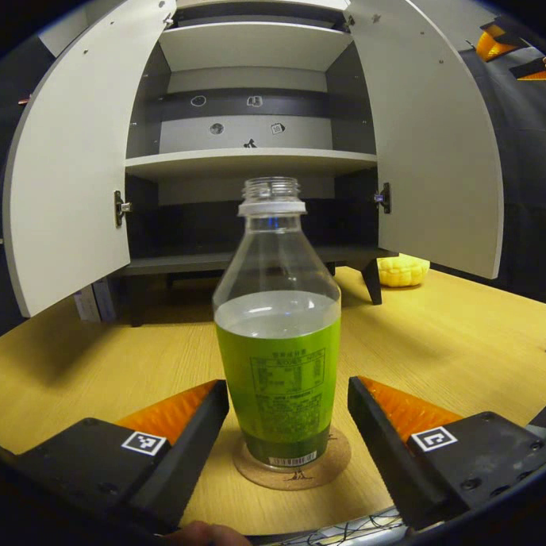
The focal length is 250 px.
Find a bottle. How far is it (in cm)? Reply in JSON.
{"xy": [277, 347], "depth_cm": 10.0}
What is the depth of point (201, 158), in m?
0.358
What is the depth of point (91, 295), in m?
0.376
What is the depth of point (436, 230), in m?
0.304
